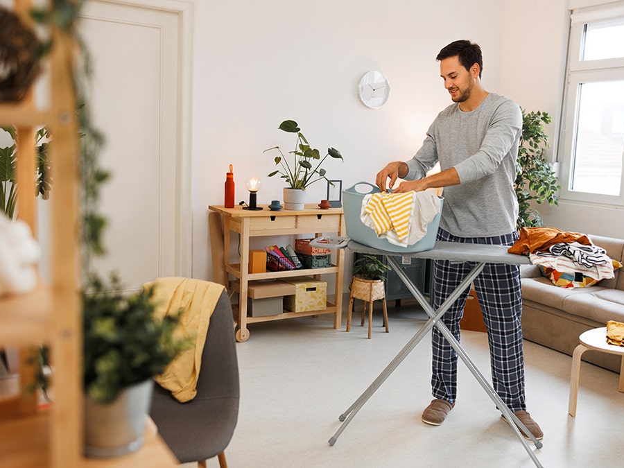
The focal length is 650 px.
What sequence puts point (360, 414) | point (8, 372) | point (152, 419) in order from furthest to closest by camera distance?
point (360, 414) → point (152, 419) → point (8, 372)

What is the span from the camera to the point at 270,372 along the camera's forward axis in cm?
375

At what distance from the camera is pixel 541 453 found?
2.84 meters

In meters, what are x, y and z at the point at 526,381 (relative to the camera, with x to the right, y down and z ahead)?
(1.23, 0.85, 3.71)

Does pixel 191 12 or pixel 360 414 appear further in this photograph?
pixel 191 12

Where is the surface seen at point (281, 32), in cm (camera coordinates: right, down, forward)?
(-22, -148, 476)

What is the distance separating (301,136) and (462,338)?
179 centimetres

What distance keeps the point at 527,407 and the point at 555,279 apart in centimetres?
146

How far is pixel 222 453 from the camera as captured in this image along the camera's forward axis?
2.11 metres

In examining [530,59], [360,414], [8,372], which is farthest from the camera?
[530,59]

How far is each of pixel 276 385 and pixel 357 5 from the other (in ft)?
10.1

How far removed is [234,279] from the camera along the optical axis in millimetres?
4597

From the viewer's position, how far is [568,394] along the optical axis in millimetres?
3540

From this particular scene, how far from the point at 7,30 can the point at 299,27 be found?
420cm

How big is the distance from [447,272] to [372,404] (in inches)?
31.6

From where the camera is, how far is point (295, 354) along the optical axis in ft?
13.4

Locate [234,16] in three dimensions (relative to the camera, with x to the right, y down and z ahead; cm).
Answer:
(-54, -152, 455)

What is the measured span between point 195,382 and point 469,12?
4659 mm

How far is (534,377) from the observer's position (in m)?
3.79

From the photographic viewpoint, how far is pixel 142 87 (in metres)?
4.36

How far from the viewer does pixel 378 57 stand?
17.2 feet

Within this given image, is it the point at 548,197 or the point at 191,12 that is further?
the point at 548,197

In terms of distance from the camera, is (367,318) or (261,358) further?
(367,318)
